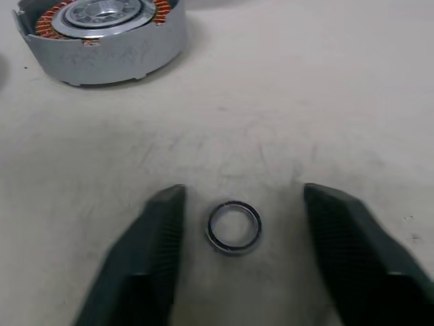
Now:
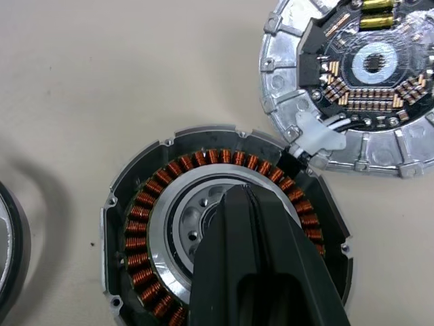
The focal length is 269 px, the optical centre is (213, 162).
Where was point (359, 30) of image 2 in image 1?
out of view
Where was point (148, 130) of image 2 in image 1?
out of view
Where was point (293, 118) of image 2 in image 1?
out of view
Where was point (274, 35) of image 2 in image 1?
out of view
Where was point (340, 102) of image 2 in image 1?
out of view
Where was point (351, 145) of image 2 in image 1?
out of view
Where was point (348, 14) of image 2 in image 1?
out of view
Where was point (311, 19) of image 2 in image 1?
out of view
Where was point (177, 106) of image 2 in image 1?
out of view
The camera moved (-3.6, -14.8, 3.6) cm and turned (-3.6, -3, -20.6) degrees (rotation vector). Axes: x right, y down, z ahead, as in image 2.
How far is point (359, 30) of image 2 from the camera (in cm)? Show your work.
Match in image 1: out of view, so can't triangulate
Depth by eye ≈ 9.6 cm
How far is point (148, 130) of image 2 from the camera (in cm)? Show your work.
Match in image 1: out of view, so can't triangulate
Depth by eye ≈ 12.8 cm
